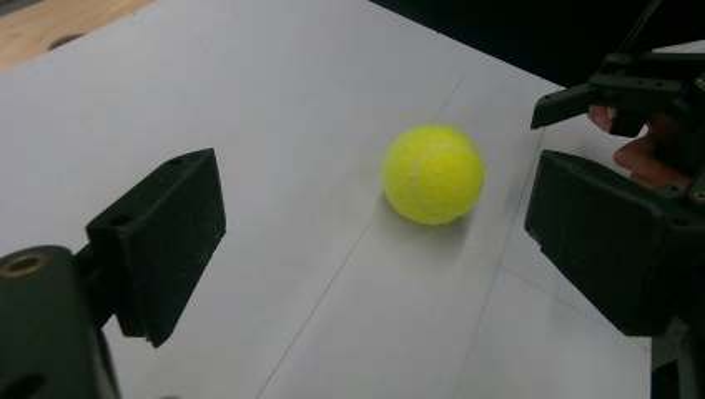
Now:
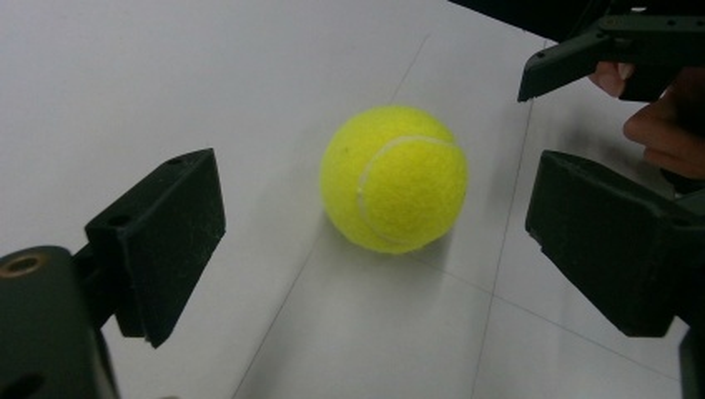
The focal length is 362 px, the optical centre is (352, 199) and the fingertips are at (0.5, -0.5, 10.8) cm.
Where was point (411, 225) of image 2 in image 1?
[444, 200]
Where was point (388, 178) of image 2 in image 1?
[431, 168]
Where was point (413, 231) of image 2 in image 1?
[444, 205]
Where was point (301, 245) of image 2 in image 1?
[365, 215]
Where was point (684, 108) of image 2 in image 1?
[659, 145]
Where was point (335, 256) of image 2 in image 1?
[388, 223]
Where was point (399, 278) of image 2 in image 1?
[431, 248]
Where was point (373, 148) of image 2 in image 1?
[422, 149]
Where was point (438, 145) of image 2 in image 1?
[465, 150]
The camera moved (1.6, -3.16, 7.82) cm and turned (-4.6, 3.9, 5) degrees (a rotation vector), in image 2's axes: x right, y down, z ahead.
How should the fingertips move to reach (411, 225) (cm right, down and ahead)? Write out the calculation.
Match in image 1: (444, 200)
Lens distortion: small
Without the rotation = (444, 200) rotated by (4.6, -3.9, -5) degrees = (417, 164)
Parallax in y = 164 − 225 = -61 px
Pixels from centre = 164 − 199 = -35 px
Depth = (focal length × move down − pixels from centre × move ahead) ÷ parallax = (362 × (-3.16) − (-35) × 7.82) ÷ (-61) = (-1143.92 − (-273.7)) ÷ (-61) = -870.22 ÷ (-61) = 14.3 cm
Right of the camera = (x − centre x) × depth ÷ focal length = (411 − 352) × 14.3 ÷ 362 = 2.3 cm
Down from the camera = (y − centre y) × depth ÷ focal length = (225 − 199) × 14.3 ÷ 362 = 1.0 cm
Offset = (right, down, depth) − fingertips = (2.3, 1.0, 14.3) − (0.5, -0.5, 10.8) = (1.8, 1.5, 3.5) cm
Between the fingers? no
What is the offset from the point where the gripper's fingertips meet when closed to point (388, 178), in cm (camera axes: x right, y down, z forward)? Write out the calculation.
Match in image 1: (431, 168)
Lens distortion: small
Without the rotation = (431, 168) rotated by (4.6, -3.9, -5) degrees = (402, 133)
Parallax in y = 133 − 178 = -45 px
Pixels from centre = 133 − 199 = -66 px
Depth = (focal length × move down − pixels from centre × move ahead) ÷ parallax = (362 × (-3.16) − (-66) × 7.82) ÷ (-45) = (-1143.92 − (-516.12)) ÷ (-45) = -627.8 ÷ (-45) = 14.0 cm
Right of the camera = (x − centre x) × depth ÷ focal length = (388 − 352) × 14.0 ÷ 362 = 1.4 cm
Down from the camera = (y − centre y) × depth ÷ focal length = (178 − 199) × 14.0 ÷ 362 = -0.8 cm
Offset = (right, down, depth) − fingertips = (1.4, -0.8, 14.0) − (0.5, -0.5, 10.8) = (0.9, -0.3, 3.2) cm
Between the fingers? no
